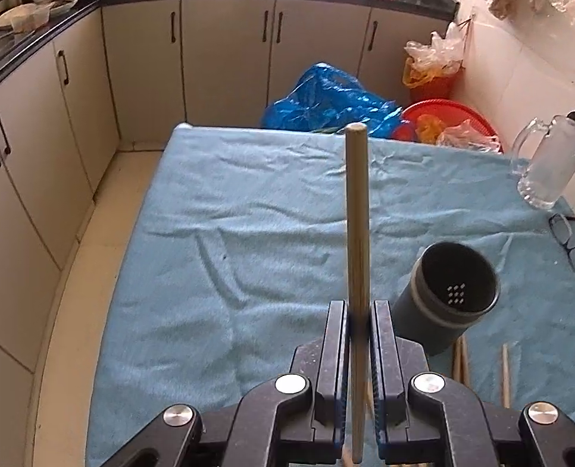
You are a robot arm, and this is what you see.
Say whether pixel (x=550, y=229) is located less than 1 m from the camera that shot this.
Answer: Yes.
checking depth order, pixel (x=488, y=63) or pixel (x=505, y=197) nearer the camera?
Answer: The closer one is pixel (x=505, y=197).
depth from camera for pixel (x=161, y=52)
Report lengths in m.
Answer: 1.297 m from the camera.
